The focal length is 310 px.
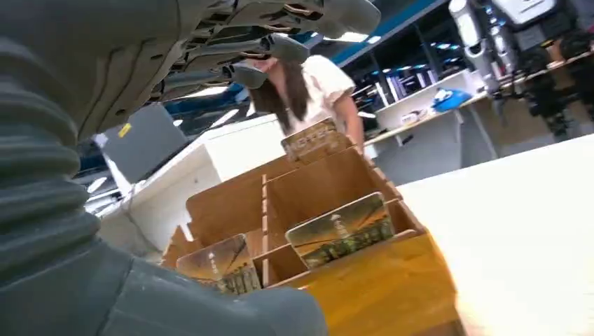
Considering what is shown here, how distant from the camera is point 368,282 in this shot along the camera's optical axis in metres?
0.168

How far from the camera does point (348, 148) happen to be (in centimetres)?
28.5

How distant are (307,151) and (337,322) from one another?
0.509 ft

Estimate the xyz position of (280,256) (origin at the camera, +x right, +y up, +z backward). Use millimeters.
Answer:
(-10, -56, -198)

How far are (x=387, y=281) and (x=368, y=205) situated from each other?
0.046 meters

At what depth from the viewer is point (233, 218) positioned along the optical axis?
1.085 ft

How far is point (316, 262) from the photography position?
171mm

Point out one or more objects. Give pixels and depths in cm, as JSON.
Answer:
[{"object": "box", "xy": [377, 287], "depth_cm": 16.7}]

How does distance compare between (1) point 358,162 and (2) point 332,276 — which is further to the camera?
(1) point 358,162

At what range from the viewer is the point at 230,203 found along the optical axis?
32.9cm

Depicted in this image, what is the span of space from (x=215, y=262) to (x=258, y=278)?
33 mm

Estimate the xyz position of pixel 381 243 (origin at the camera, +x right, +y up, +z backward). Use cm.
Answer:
(4.7, -4.0, -16.7)

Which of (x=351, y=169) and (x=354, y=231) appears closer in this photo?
(x=354, y=231)

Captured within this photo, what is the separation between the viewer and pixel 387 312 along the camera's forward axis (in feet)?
0.553

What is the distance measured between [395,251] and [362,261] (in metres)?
0.019

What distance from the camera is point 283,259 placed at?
19.8cm

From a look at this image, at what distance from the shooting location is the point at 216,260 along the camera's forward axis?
209mm
